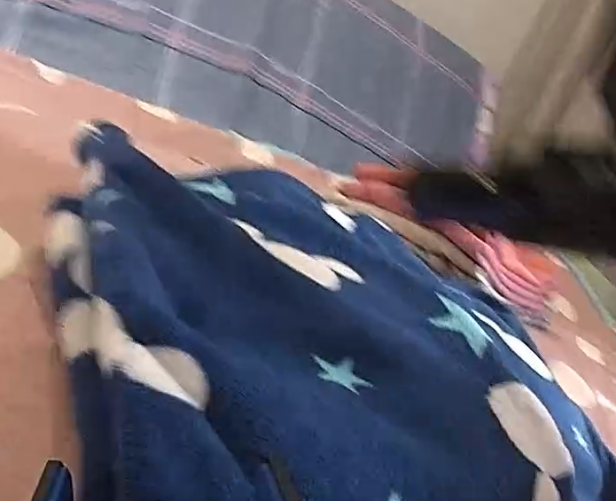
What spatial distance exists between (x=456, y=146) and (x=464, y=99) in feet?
0.503

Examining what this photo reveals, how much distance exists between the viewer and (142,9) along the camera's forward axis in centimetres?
97.6

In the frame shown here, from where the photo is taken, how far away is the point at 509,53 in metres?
1.738

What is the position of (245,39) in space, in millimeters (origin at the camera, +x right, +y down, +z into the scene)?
(-110, -452, 1100)

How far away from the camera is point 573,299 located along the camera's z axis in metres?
1.023

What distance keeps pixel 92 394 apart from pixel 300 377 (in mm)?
75

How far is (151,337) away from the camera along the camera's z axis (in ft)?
0.557

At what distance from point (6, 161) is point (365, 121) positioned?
41.21 inches

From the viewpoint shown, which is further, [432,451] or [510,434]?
[510,434]

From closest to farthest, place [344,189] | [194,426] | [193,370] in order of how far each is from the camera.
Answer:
[194,426]
[193,370]
[344,189]

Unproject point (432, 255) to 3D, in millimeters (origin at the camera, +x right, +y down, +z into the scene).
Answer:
(145, 3, 621)

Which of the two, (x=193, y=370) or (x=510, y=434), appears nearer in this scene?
(x=193, y=370)

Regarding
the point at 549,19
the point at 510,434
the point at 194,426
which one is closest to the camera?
the point at 194,426

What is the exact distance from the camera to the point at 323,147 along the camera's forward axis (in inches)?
47.52

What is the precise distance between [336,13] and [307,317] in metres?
1.186

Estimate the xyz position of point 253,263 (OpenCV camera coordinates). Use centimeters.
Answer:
(-2.4, 0.6, 23.6)

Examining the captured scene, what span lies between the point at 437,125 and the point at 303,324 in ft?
4.335

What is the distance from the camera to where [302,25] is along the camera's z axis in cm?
118.7

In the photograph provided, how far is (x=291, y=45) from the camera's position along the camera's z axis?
1166mm

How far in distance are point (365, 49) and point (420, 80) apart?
19.3 cm

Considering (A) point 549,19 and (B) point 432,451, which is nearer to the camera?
(B) point 432,451

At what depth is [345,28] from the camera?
4.134ft

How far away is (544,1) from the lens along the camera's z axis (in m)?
1.694
